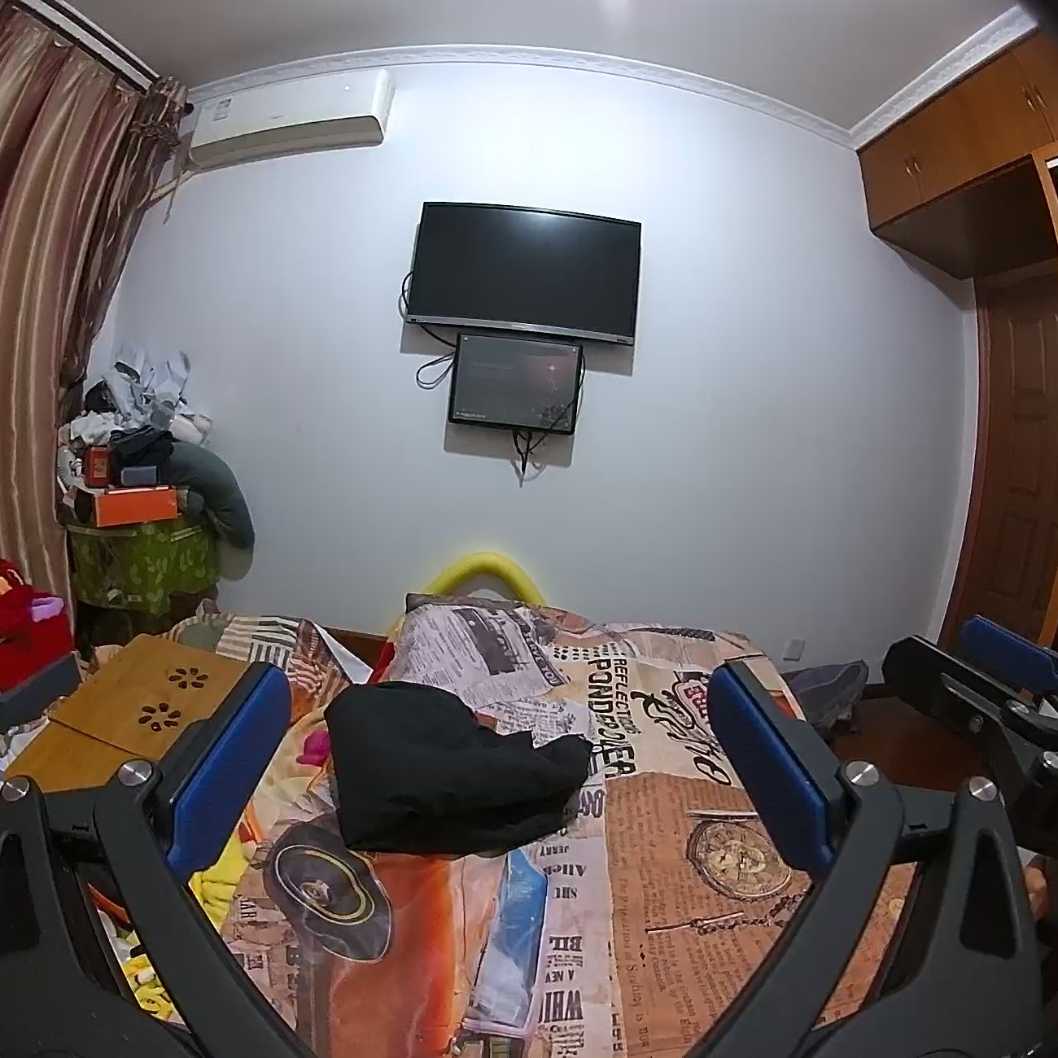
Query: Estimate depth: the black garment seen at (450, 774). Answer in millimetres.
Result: around 428 mm
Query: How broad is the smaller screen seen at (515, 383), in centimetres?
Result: around 39.7 cm
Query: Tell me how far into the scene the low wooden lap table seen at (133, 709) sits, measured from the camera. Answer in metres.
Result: around 0.604 m
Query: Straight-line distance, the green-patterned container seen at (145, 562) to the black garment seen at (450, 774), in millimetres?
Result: around 1303 mm
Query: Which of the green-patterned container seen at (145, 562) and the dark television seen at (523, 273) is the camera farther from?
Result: the dark television
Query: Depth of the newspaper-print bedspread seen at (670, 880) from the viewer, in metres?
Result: around 0.379 m
